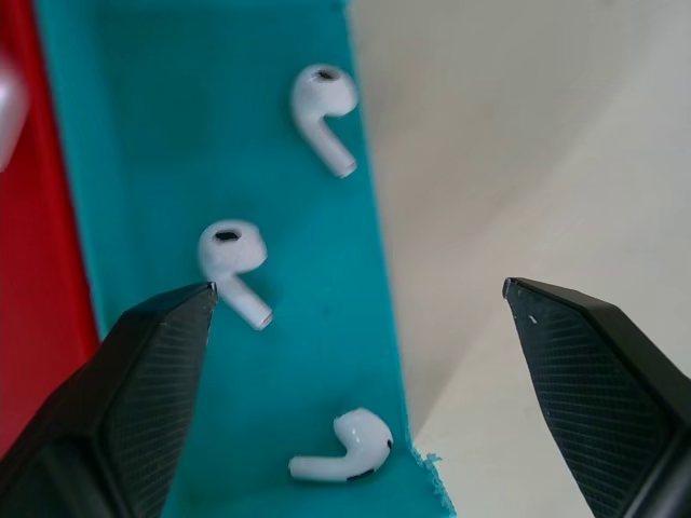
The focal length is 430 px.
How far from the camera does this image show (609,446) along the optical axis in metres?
0.07

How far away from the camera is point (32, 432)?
2.18 inches

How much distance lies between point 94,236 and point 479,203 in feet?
0.41

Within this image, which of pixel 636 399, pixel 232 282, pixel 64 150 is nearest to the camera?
pixel 636 399

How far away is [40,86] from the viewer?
0.10 meters

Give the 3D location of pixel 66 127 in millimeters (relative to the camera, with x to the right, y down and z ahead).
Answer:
(-63, -30, 97)

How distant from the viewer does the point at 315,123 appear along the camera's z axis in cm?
14.0

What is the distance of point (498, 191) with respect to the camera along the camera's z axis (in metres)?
0.16

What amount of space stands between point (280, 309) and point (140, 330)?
81mm

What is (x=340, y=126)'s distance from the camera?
147 mm

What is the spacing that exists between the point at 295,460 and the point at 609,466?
108 millimetres

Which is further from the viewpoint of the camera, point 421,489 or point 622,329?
point 421,489

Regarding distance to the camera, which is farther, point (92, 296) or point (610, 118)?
point (610, 118)

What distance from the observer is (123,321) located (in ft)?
0.23

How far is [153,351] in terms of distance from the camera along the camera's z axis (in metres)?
0.07

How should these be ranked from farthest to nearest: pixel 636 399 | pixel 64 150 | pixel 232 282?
pixel 232 282
pixel 64 150
pixel 636 399

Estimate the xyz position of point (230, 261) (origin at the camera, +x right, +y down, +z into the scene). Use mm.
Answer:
(-34, 1, 134)

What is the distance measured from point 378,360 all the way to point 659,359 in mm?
103

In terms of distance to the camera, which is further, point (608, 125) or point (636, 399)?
point (608, 125)

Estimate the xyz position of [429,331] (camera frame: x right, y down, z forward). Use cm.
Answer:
(3.4, 2.7, 15.9)

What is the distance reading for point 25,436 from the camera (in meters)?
0.06

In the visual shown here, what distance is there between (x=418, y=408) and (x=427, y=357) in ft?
0.06
